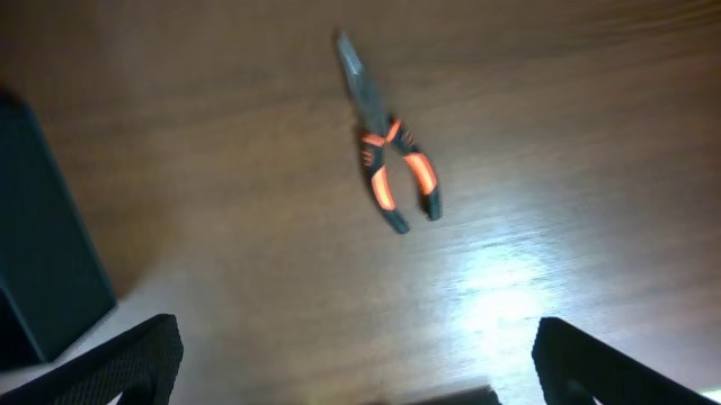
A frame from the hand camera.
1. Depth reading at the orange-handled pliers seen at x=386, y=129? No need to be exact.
294 millimetres
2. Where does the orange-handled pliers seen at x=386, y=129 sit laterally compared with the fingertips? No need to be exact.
22 millimetres to the right
